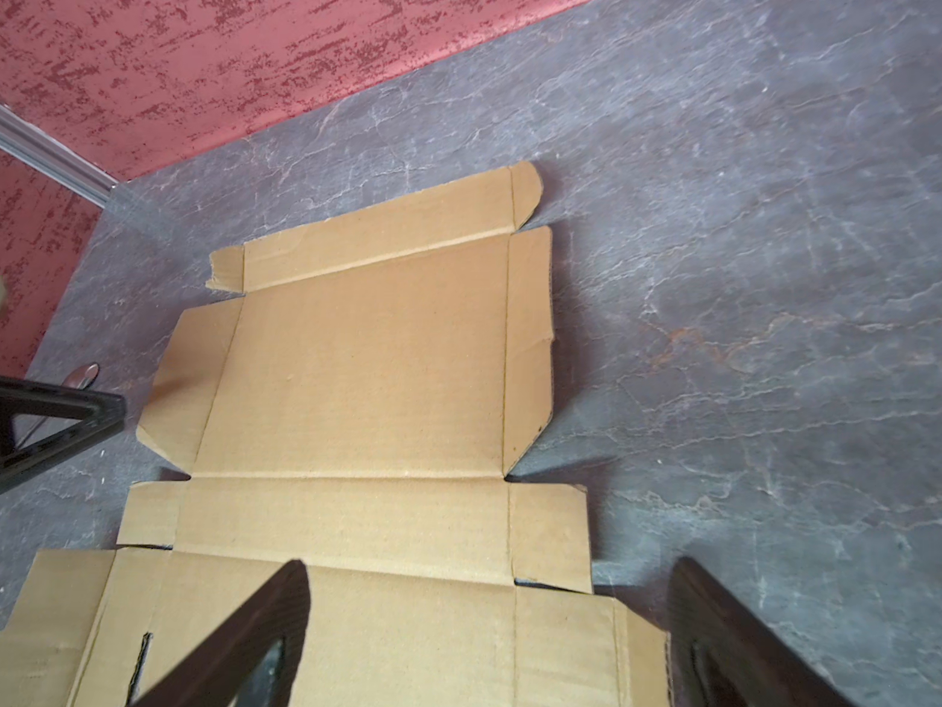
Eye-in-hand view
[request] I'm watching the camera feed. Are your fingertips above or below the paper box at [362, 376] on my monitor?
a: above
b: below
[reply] b
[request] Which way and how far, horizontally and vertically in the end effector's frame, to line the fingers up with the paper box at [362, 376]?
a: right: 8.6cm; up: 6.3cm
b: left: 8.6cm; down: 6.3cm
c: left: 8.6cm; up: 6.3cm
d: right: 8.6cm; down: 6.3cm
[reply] b
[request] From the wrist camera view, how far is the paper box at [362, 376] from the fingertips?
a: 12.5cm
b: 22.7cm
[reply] b
